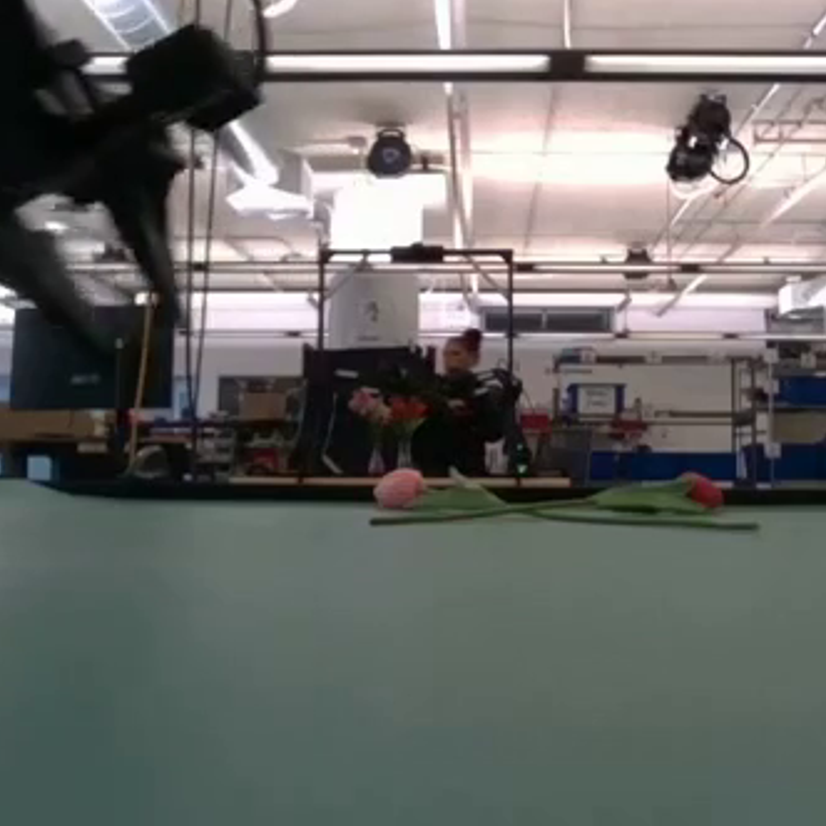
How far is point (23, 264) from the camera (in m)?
0.332
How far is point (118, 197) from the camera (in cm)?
32.4
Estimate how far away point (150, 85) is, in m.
0.312
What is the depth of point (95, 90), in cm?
36.2
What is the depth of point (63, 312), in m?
0.341
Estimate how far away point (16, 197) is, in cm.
34.3
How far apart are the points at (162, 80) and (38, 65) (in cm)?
5.8
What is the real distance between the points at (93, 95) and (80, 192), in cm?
7.0
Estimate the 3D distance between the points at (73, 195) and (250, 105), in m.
0.116
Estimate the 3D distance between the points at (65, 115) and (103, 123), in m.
0.015
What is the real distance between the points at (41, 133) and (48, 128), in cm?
0.4
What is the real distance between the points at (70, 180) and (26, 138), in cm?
6.5
